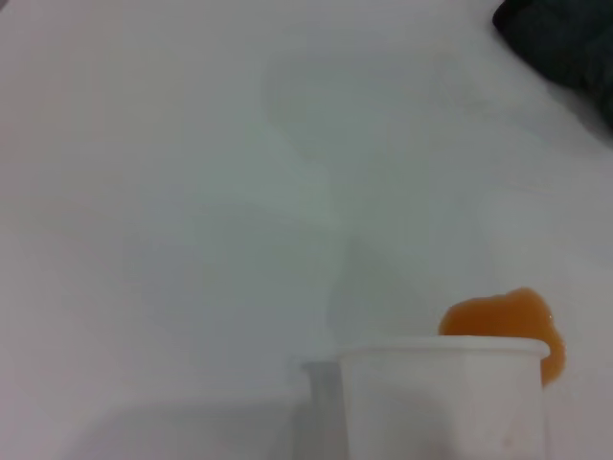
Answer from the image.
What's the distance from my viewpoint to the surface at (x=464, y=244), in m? 0.252 metres
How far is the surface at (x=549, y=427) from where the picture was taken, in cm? 21.8 centimetres
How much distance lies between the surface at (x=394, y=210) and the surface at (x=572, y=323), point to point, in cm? 8.5 centimetres
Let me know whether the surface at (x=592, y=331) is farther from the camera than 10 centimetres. Yes
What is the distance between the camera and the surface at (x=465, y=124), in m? 0.279 metres
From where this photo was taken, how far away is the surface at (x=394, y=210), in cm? 26.0 centimetres
